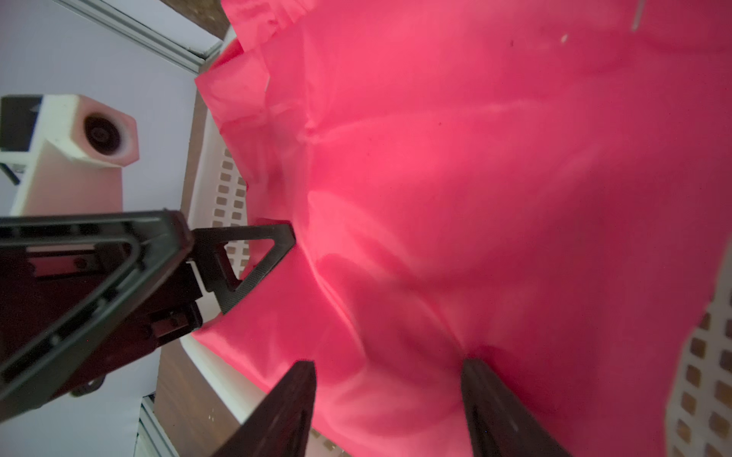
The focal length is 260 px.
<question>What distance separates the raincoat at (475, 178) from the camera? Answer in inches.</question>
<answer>3.5 in</answer>
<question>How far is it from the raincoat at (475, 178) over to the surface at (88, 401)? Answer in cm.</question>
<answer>81.6 cm</answer>
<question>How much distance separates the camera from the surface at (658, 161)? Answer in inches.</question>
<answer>2.6 in</answer>
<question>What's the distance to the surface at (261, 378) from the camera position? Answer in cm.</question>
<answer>15.3 cm</answer>
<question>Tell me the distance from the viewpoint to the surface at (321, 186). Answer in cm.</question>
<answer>13.0 cm</answer>
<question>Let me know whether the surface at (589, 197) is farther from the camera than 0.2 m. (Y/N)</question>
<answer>N</answer>
